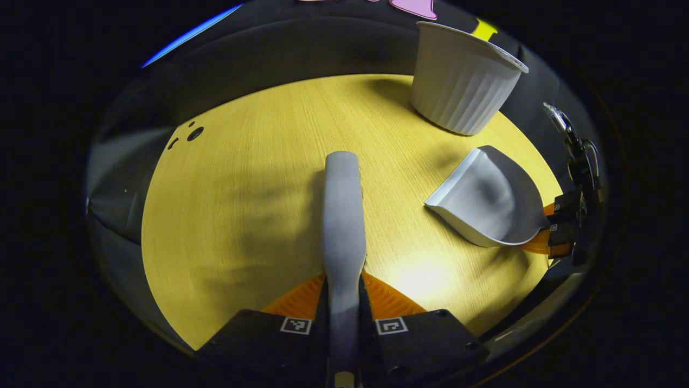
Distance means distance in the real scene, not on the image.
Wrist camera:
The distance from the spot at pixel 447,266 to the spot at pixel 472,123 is 11.1 in.
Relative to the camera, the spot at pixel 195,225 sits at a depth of 6.6 in.
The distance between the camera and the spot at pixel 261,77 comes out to 11.0 in.
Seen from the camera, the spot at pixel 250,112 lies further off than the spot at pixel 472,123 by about 1.9 in.
